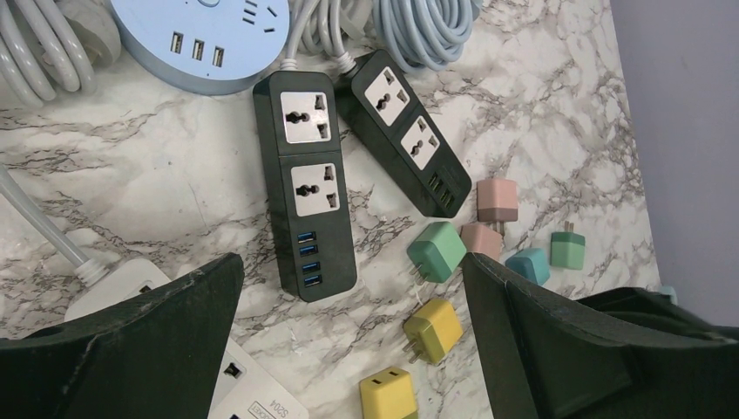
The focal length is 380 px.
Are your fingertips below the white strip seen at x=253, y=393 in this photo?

no

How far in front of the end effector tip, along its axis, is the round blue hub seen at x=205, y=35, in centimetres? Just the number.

15.6

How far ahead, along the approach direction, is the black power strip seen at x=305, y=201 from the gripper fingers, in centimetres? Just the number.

9.3

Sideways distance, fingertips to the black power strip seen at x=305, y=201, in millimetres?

left 39

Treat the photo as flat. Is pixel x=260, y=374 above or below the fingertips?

below

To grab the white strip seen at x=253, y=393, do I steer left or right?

left

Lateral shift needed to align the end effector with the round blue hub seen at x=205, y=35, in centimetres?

left 9.7

